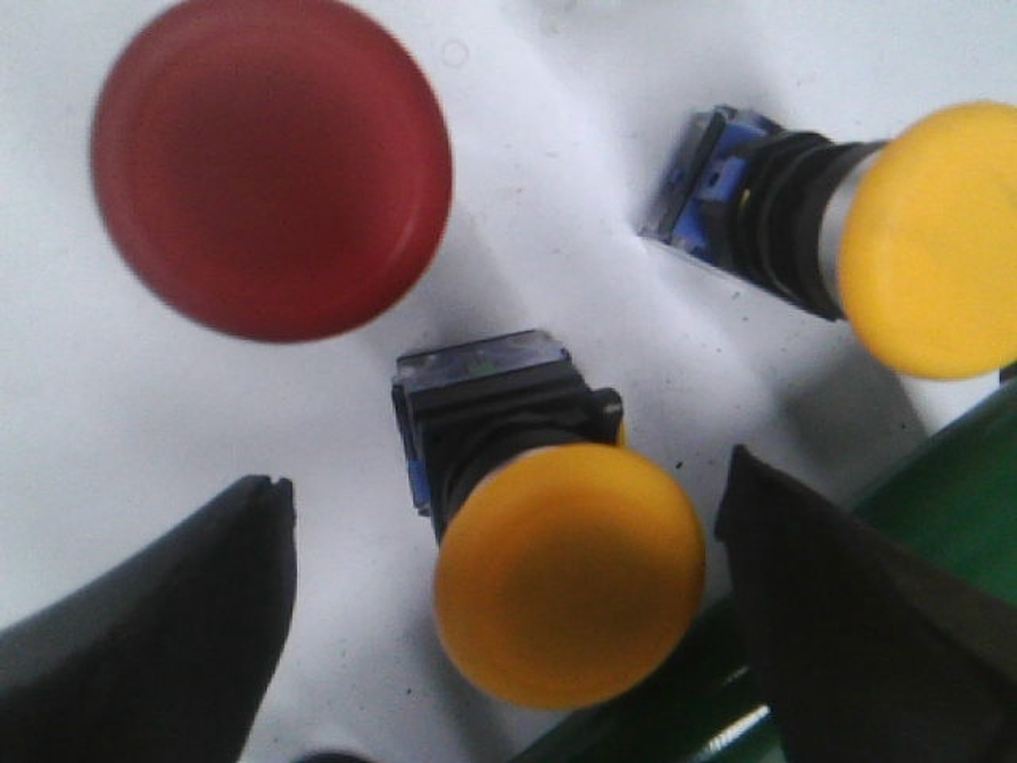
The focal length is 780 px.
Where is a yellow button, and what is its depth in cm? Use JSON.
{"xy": [569, 573], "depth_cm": 10.5}
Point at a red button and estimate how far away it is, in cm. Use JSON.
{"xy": [274, 158], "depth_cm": 8.4}
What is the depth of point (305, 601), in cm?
18.0
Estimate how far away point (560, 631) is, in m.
0.11
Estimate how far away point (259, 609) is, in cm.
10.2
